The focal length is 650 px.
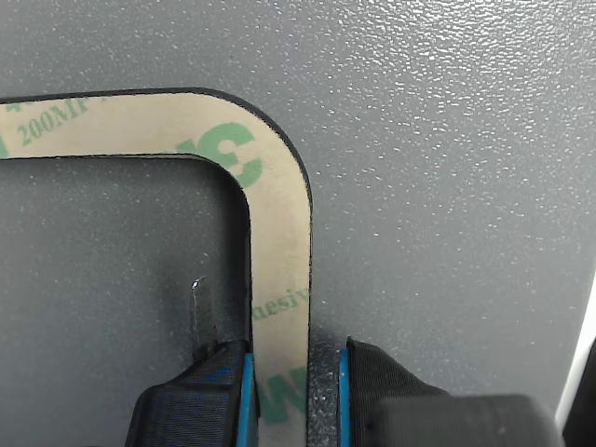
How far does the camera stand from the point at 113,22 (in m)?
0.12

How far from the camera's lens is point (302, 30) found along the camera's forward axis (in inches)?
4.63

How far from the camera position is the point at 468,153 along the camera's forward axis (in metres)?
0.13

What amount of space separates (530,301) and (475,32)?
6.3 centimetres

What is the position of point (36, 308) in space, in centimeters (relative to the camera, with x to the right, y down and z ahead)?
(-6.5, 1.7, 14.0)

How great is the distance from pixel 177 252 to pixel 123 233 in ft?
0.04

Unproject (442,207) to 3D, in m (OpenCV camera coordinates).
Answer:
(0.028, -0.006, 0.132)

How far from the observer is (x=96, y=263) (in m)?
0.14

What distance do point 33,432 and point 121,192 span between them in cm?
7.9

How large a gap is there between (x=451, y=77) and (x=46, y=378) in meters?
0.12

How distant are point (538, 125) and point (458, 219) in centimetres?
2.7

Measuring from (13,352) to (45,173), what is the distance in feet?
0.16

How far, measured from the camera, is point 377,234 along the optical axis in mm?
134

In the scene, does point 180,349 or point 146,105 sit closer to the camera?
point 146,105

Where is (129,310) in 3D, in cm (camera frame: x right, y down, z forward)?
(-4.1, 1.6, 14.0)

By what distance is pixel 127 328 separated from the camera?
0.14 meters

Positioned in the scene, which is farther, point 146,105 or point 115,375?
point 115,375

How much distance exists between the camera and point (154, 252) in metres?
0.14

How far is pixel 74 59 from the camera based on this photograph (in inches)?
4.65

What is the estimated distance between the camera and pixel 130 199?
0.13 m
